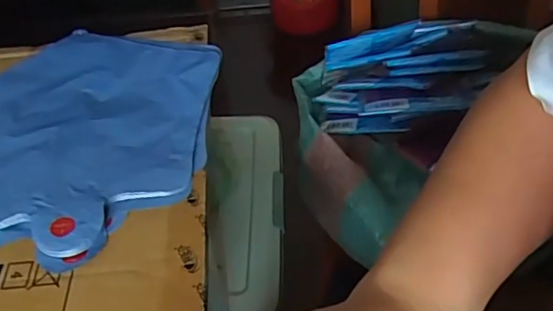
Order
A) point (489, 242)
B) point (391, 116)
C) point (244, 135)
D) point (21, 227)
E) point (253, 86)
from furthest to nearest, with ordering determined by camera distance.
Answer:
point (253, 86) → point (244, 135) → point (391, 116) → point (21, 227) → point (489, 242)

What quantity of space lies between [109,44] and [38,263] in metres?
0.25

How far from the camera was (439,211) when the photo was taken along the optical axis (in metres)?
0.30

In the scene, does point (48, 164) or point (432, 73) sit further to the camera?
point (432, 73)

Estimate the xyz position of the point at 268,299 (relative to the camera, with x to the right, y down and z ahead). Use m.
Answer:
(-0.012, 0.206, 0.784)

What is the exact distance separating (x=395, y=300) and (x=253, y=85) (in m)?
1.85

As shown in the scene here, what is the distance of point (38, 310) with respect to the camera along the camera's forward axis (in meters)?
0.31

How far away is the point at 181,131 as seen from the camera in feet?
1.35

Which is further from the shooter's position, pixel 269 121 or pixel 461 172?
pixel 269 121

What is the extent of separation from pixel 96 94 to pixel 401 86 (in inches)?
14.69

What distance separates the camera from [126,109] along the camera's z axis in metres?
0.44

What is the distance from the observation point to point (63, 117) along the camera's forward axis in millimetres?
434

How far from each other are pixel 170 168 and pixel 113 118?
0.08 m

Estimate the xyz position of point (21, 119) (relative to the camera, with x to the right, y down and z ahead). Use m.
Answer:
(-0.210, -0.030, 0.438)

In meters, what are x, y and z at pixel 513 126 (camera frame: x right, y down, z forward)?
(0.139, -0.017, 0.323)

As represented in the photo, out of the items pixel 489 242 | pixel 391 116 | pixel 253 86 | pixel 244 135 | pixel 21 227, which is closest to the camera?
pixel 489 242

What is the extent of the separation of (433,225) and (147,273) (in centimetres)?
16.8

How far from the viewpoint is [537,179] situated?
30.8 centimetres

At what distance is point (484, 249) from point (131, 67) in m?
0.33

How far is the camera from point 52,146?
1.326 feet

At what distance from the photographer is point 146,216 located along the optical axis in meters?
0.36

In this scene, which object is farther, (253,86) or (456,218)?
(253,86)

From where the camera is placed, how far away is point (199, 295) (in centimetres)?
31.4
